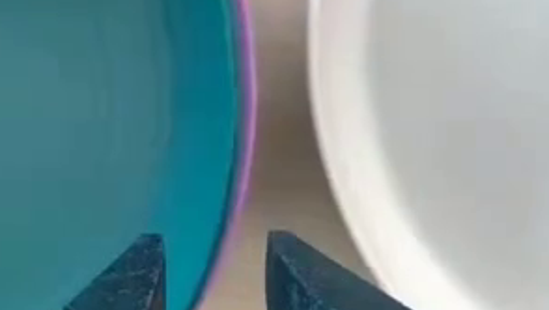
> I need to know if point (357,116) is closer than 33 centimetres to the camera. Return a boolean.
True
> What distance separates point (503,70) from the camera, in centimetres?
14.7
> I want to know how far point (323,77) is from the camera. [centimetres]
13.0
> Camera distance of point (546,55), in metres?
0.146
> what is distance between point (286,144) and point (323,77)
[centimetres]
4.1
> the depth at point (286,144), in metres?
0.169
